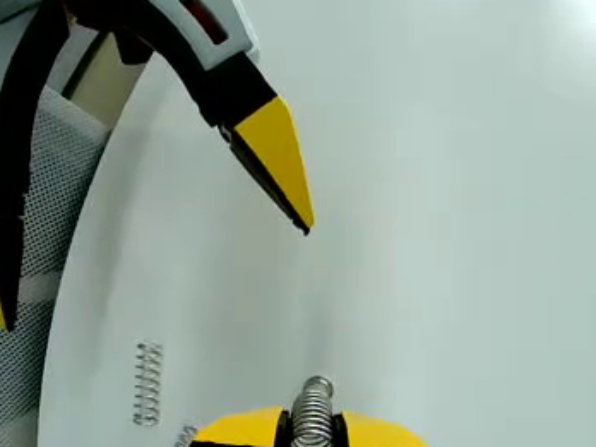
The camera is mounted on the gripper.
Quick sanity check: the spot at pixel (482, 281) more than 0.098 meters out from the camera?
yes
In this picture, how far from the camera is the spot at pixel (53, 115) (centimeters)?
Its depth is about 22.6 centimeters.
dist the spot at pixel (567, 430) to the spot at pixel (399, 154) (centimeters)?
approx 22.0 centimeters
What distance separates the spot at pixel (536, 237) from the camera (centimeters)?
Looks like 20.3 centimeters.
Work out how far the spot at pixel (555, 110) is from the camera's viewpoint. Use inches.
Estimated at 9.2 inches.
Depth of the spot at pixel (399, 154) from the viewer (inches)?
The spot at pixel (399, 154) sits about 9.1 inches away.
